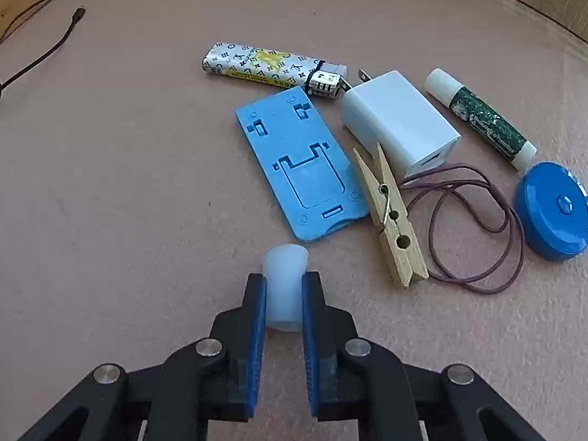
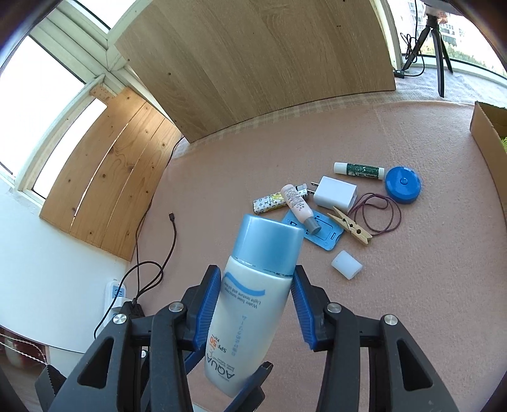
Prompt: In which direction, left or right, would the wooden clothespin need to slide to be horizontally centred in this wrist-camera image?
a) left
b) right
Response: a)

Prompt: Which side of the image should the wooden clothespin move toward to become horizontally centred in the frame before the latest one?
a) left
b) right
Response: a)

